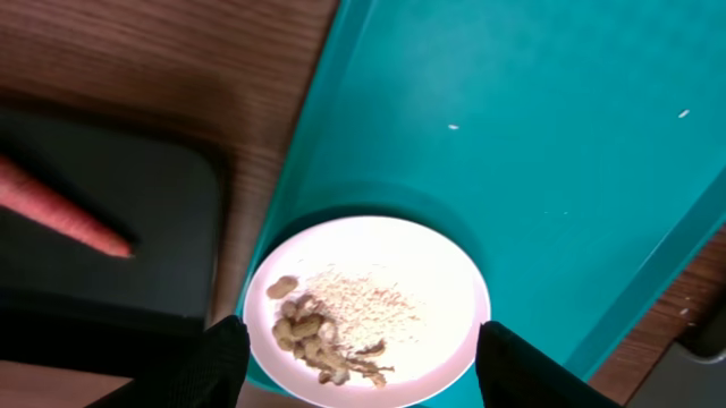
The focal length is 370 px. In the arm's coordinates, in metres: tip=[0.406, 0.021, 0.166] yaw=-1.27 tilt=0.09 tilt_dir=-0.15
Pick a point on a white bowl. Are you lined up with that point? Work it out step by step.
White bowl: pixel (383, 241)
Where the gripper would land: (353, 165)
Error right in the picture ≈ 0.022 m
Error up in the picture ≈ -0.055 m
Picture right, in the arm's axes = (cos(yaw), sin(yaw)) = (cos(-1.27), sin(-1.27)) = (0.296, -0.955)
Picture up, in the arm's axes = (-sin(yaw), cos(yaw)) = (0.955, 0.296)
Move = error right * picture right + error up * picture up = 0.022 * (0.296, -0.955) + (-0.055) * (0.955, 0.296) = (-0.046, -0.037) m
Target = tip + move = (0.406, 0.021) + (-0.046, -0.037) = (0.360, -0.016) m
Length of the move = sqrt((-0.046)^2 + (-0.037)^2) = 0.059 m
Lined up (within 0.02 m)? 0.059 >= 0.02, so no
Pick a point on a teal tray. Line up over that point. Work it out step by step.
Teal tray: pixel (497, 126)
Where the gripper would land: (353, 165)
Error right in the picture ≈ 0.095 m
Error up in the picture ≈ 0.027 m
Picture right, in the arm's axes = (cos(yaw), sin(yaw)) = (cos(-1.27), sin(-1.27)) = (0.296, -0.955)
Picture up, in the arm's axes = (-sin(yaw), cos(yaw)) = (0.955, 0.296)
Move = error right * picture right + error up * picture up = 0.095 * (0.296, -0.955) + 0.027 * (0.955, 0.296) = (0.054, -0.083) m
Target = tip + move = (0.406, 0.021) + (0.054, -0.083) = (0.460, -0.062) m
Length of the move = sqrt(0.054^2 + (-0.083)^2) = 0.099 m
Lined up before moving (within 0.02 m)? 0.099 >= 0.02, so no
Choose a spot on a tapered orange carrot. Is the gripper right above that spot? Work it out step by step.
Tapered orange carrot: pixel (28, 197)
Where the gripper would land: (353, 165)
Error right in the picture ≈ -0.208 m
Error up in the picture ≈ -0.016 m
Picture right, in the arm's axes = (cos(yaw), sin(yaw)) = (cos(-1.27), sin(-1.27)) = (0.296, -0.955)
Picture up, in the arm's axes = (-sin(yaw), cos(yaw)) = (0.955, 0.296)
Move = error right * picture right + error up * picture up = -0.208 * (0.296, -0.955) + (-0.016) * (0.955, 0.296) = (-0.077, 0.194) m
Target = tip + move = (0.406, 0.021) + (-0.077, 0.194) = (0.329, 0.215) m
Length of the move = sqrt((-0.077)^2 + 0.194^2) = 0.209 m
Lined up (within 0.02 m)? 0.209 >= 0.02, so no
